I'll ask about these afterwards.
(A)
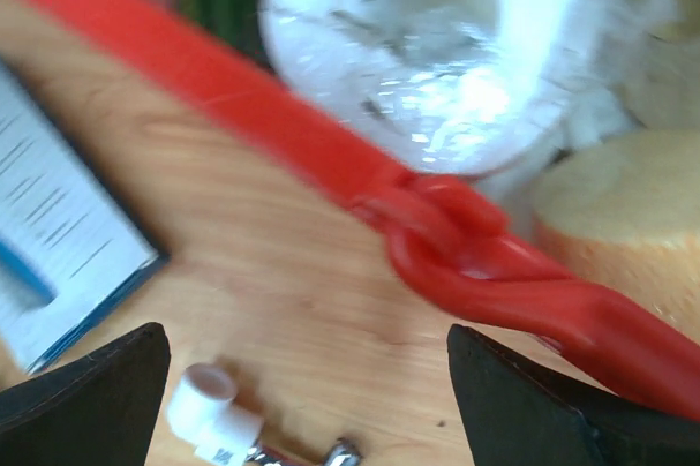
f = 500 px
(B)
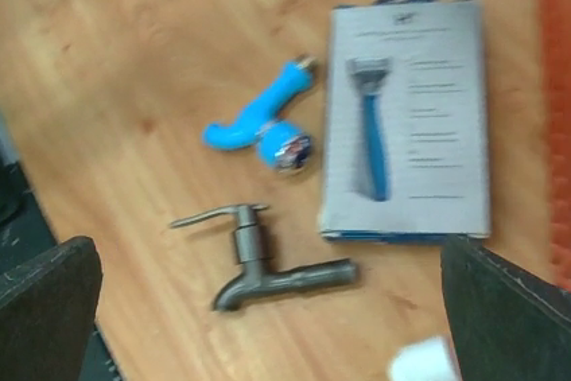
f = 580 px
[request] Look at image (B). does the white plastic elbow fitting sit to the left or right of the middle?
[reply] right
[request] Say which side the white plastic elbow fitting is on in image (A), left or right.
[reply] left
